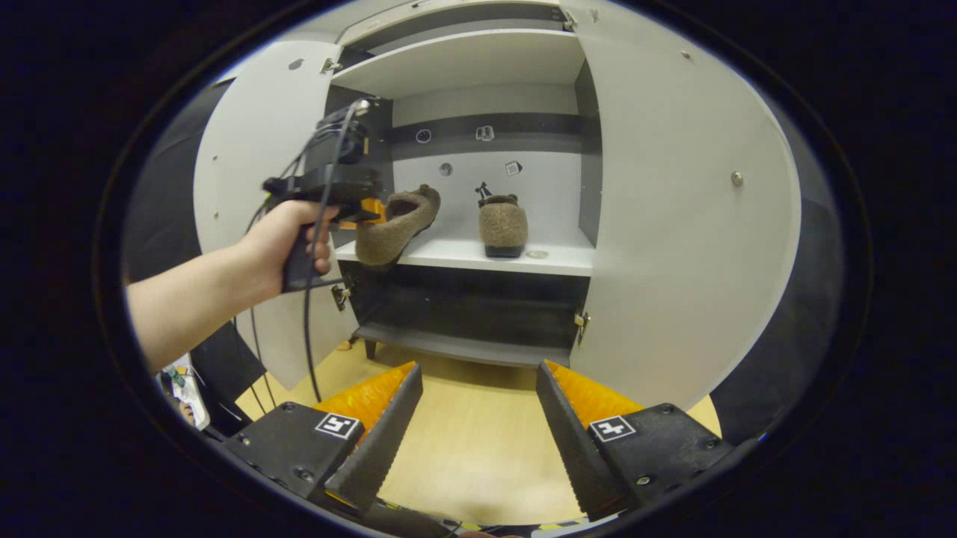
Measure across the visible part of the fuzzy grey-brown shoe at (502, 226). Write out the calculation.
Actual size: about 6.9 cm
Opposite edges: (480, 227), (527, 225)
Apparent size = sqrt((527 - 480)^2 + (227 - 225)^2) = 47 px
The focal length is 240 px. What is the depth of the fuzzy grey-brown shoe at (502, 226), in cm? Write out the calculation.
Depth = focal length * actual size / apparent size = 240 * 6.9 / 47 = 35.2 cm
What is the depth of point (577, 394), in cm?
9.8
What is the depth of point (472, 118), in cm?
47.3
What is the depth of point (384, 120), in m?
0.483
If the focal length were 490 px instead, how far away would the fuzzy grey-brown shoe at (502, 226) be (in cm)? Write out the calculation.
Depth = focal length * actual size / apparent size = 490 * 6.9 / 47 = 71.9 cm
